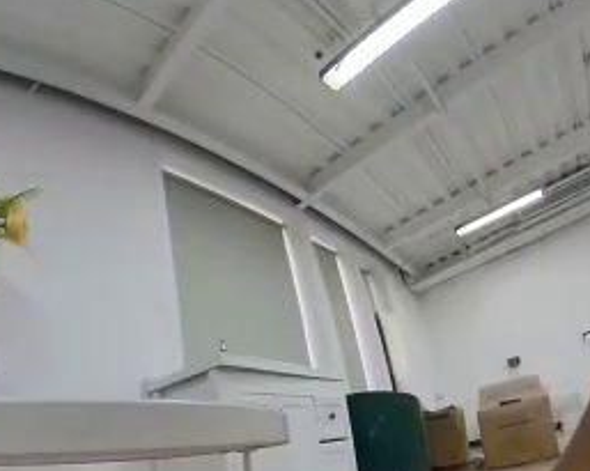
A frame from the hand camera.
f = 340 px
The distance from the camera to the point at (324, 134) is 11.2 ft.
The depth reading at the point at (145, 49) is 7.4 ft.
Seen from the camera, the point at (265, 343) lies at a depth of 8.1 ft.
